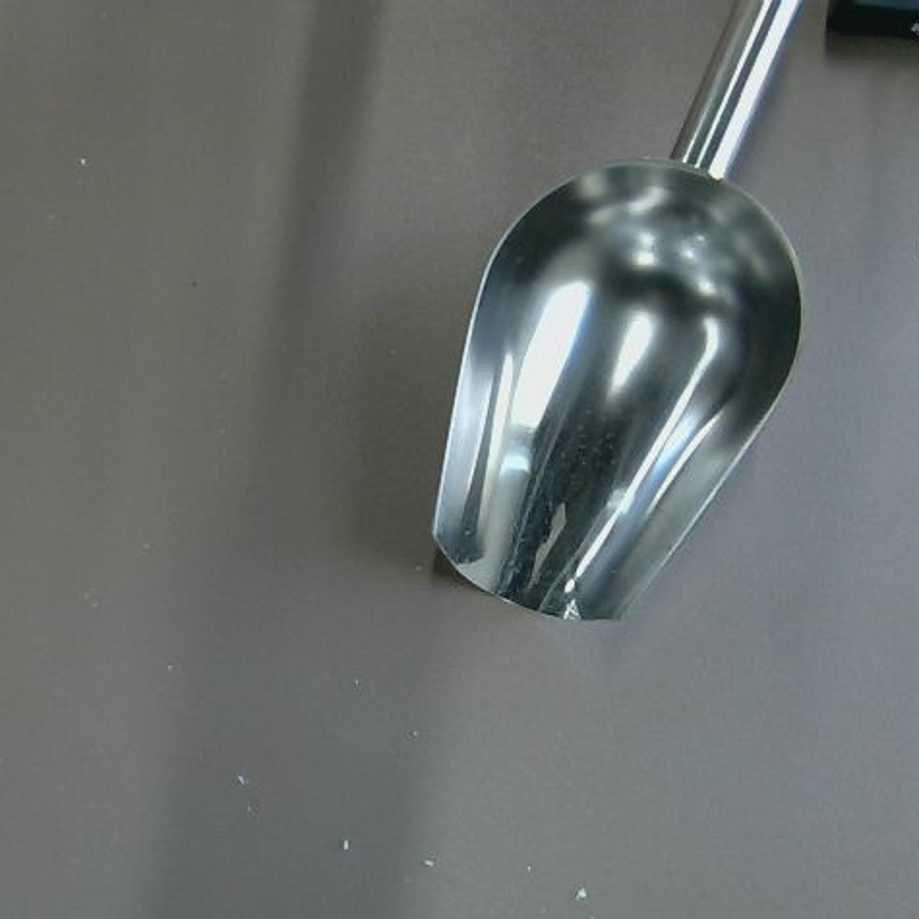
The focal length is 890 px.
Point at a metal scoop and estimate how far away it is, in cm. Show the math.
Pixel: (623, 397)
Endpoints: (489, 261), (799, 338)
Apparent span = √((799 − 489)² + (338 − 261)²) = 319 px
Physical span ≈ 9.6 cm
Distance from the camera = focal length × physical span ÷ apparent span = 890 × 9.6 ÷ 319 = 26.8 cm
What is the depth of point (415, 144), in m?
0.324
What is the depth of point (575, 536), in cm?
29.2
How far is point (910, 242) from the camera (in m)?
0.304
